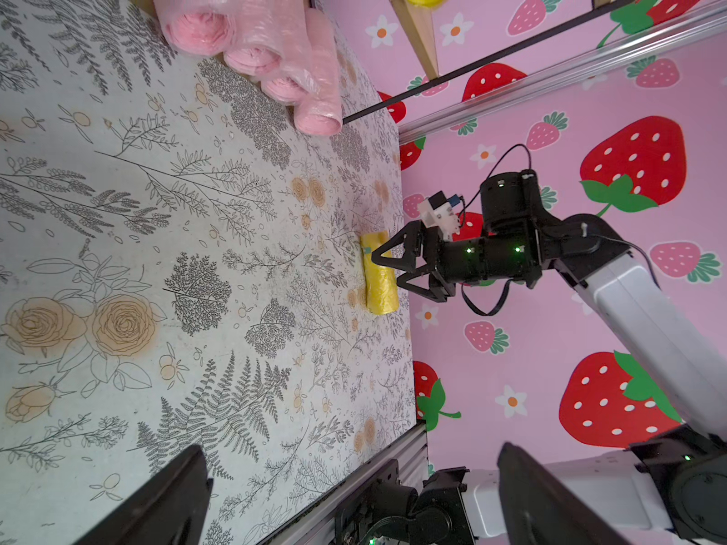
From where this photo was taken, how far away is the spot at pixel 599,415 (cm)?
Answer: 58.0 cm
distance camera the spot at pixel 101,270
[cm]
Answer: 19.3 cm
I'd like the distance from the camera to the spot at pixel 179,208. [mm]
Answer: 246 mm
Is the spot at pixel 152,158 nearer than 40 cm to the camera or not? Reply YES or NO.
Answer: YES
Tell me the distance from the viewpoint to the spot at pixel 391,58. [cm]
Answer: 65.4 cm
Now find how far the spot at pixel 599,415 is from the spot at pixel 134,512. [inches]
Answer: 29.4 in
